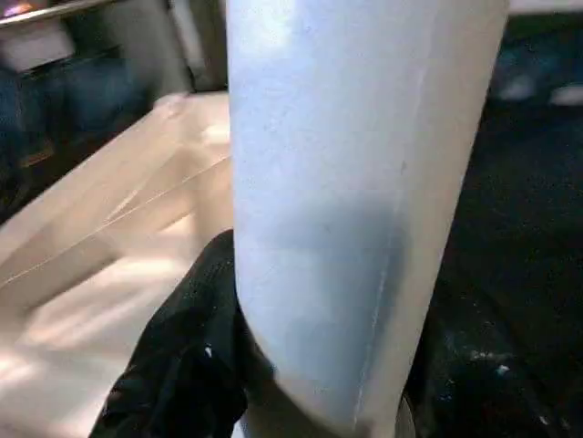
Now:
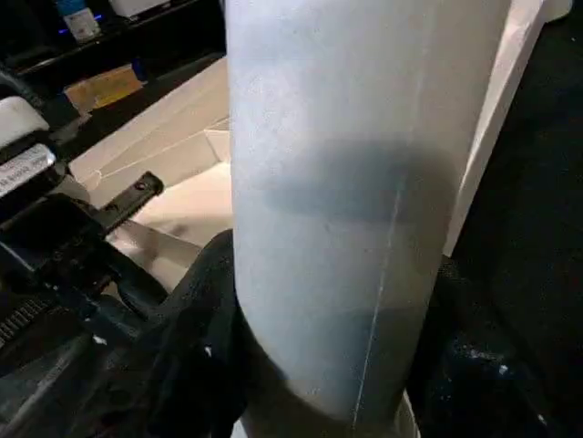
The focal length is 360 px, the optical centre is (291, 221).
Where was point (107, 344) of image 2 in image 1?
out of view
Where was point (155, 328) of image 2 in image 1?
on the gripper
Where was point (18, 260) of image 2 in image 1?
out of view
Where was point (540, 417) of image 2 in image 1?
on the gripper
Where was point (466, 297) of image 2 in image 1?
on the gripper
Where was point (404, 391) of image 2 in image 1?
on the gripper
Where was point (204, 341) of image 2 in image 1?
on the gripper
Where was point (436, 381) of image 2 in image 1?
on the gripper
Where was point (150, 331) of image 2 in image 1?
on the gripper
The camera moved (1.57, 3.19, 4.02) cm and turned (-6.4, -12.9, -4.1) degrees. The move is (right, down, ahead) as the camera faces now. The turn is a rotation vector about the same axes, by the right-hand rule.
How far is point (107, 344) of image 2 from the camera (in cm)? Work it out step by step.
Same point in image 1: out of view, so can't triangulate
Depth ≈ 19.1 cm
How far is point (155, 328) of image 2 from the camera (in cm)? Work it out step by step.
Same point in image 1: it moves with the camera, so can't triangulate
Depth ≈ 6.6 cm
